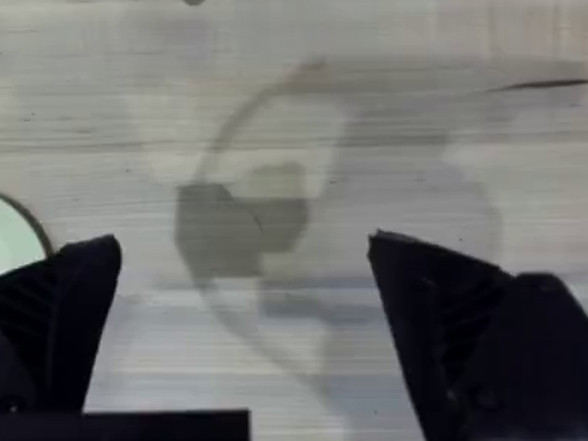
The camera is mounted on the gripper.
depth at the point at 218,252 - 34.6 centimeters.
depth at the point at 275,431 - 36.6 centimeters.
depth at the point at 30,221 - 34.0 centimeters.
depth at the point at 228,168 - 33.7 centimeters.
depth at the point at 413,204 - 34.3 centimeters.
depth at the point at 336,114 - 33.3 centimeters.
